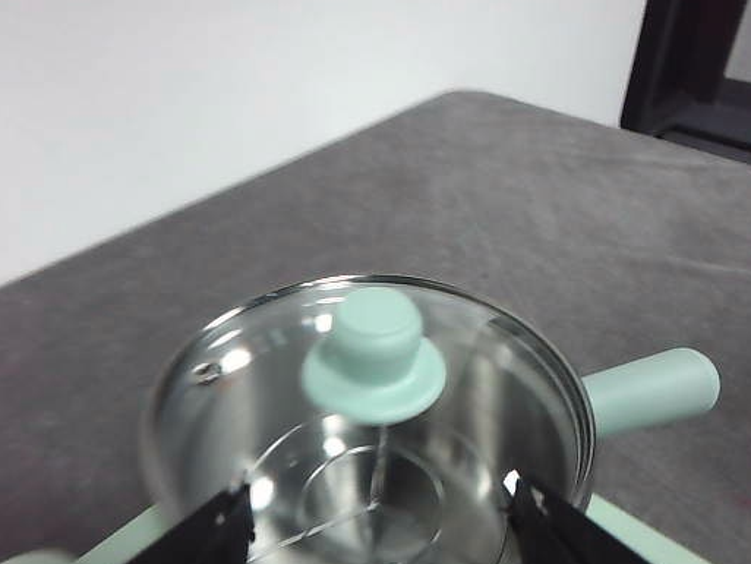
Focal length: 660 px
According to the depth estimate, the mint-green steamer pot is 0.215 m from the camera.
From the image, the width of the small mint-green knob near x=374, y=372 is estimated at 0.042 m.
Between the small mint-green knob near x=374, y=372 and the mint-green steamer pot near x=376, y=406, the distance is 0.011 m.
